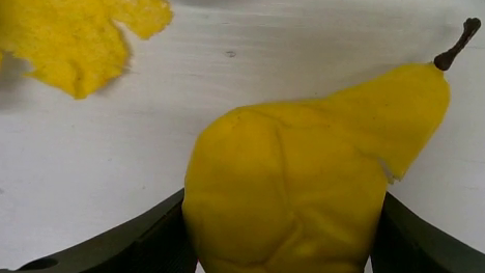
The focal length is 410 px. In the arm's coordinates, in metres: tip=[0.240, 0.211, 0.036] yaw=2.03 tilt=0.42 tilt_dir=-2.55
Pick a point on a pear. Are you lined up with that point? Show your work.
Pear: at (287, 179)
Where the gripper would land: (285, 189)
Error right in the picture ≈ 0.005 m
Error up in the picture ≈ 0.026 m
Picture right, in the arm's axes = (cos(yaw), sin(yaw)) = (cos(2.03), sin(2.03)) = (-0.443, 0.896)
Picture up, in the arm's axes = (-sin(yaw), cos(yaw)) = (-0.896, -0.443)
Move = error right × picture right + error up × picture up = 0.005 × (-0.443, 0.896) + 0.026 × (-0.896, -0.443) = (-0.026, -0.007) m
New position = tip + move = (0.240, 0.211) + (-0.026, -0.007) = (0.214, 0.204) m
Length of the move = √((-0.026)² + (-0.007)²) = 0.027 m
Lined up (within 0.02 m)? 0.027 ≥ 0.02, so no
